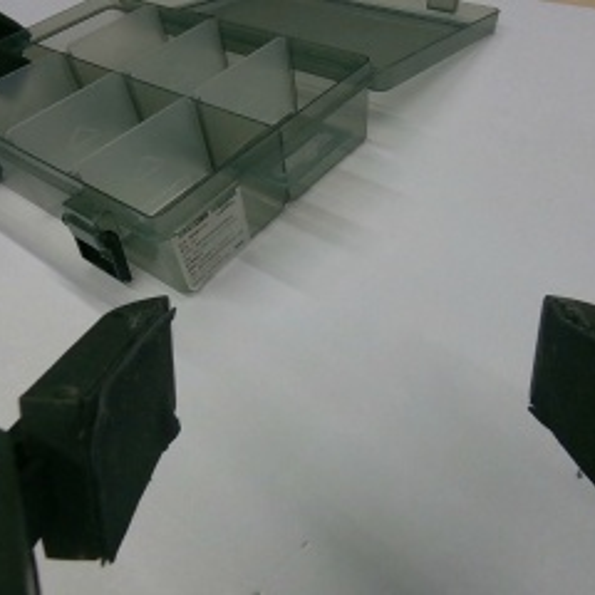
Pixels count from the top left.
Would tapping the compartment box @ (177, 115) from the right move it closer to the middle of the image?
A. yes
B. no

B

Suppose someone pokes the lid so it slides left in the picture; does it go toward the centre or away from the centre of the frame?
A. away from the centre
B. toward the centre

B

